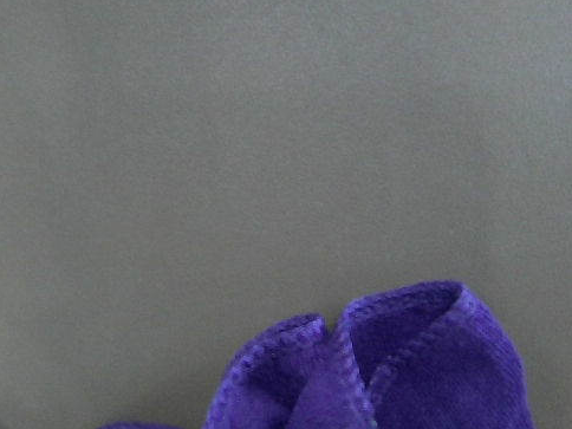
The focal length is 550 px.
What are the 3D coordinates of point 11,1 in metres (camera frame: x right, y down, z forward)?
(-0.079, -0.061, 0.156)

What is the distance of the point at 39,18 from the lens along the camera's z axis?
6.16 inches

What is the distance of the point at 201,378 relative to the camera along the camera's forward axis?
162mm

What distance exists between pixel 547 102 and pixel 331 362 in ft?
0.321

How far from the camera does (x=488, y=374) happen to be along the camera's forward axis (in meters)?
0.141

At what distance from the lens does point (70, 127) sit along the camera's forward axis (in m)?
0.158

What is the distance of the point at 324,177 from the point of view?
161 millimetres

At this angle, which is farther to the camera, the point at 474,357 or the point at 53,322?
the point at 53,322

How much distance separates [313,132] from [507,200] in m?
0.060

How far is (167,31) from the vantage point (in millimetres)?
158

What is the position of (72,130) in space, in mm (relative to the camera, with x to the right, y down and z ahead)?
(-62, -25, 158)

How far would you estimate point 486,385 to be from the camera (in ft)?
0.462

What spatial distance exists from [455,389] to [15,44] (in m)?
0.155

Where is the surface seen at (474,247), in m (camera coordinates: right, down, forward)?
(0.055, 0.010, 0.163)

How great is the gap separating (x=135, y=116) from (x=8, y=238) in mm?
52

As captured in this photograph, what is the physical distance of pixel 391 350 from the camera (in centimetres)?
14.6

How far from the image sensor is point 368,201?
0.530 feet

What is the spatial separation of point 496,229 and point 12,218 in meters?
0.143

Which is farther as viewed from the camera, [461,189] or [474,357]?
[461,189]

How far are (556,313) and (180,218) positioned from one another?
0.377 ft

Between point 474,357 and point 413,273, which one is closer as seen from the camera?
point 474,357
